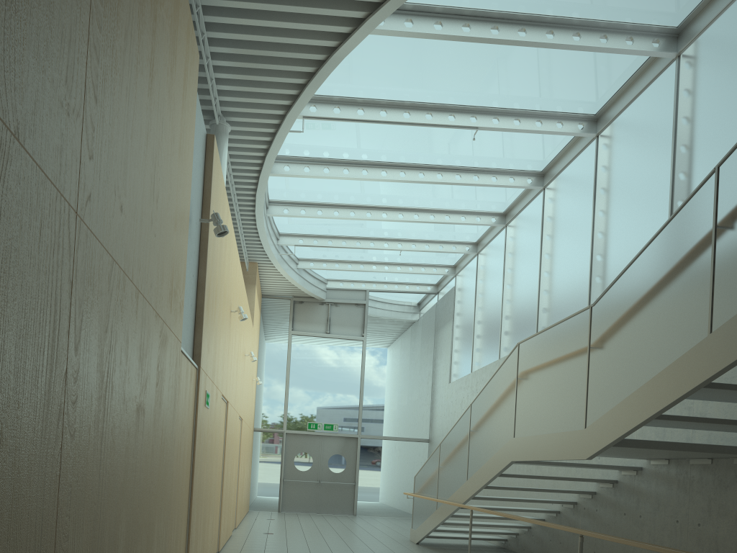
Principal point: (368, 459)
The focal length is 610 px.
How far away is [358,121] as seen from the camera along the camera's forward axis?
783 centimetres

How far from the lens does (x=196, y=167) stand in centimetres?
495

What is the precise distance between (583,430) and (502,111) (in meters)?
5.35

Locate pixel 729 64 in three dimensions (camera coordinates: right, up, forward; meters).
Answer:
(3.43, 3.75, 5.80)

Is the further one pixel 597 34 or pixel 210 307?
pixel 597 34

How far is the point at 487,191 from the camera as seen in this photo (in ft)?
34.9

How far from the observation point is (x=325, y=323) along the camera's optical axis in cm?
1633

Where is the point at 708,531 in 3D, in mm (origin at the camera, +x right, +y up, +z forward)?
(3151, -661, 5665)

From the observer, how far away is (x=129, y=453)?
3026 mm

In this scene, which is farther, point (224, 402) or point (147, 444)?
point (224, 402)

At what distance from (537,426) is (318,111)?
16.5 feet

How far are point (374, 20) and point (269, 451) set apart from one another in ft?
37.6

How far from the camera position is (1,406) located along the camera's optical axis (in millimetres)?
1626

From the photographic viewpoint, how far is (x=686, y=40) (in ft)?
21.1

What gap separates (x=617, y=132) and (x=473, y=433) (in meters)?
4.23

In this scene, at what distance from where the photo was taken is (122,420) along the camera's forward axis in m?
2.87

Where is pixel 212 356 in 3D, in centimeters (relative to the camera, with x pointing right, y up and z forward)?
(-158, 104, 619)

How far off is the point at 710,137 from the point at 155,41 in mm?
5430

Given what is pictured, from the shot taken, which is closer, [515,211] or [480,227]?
[515,211]

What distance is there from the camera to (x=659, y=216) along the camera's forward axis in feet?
22.2

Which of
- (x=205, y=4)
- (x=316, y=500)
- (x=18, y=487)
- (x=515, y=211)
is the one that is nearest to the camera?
(x=18, y=487)

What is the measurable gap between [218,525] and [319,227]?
7008mm

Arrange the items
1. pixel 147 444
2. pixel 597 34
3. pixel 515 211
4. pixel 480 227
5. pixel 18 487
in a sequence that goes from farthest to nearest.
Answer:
1. pixel 480 227
2. pixel 515 211
3. pixel 597 34
4. pixel 147 444
5. pixel 18 487
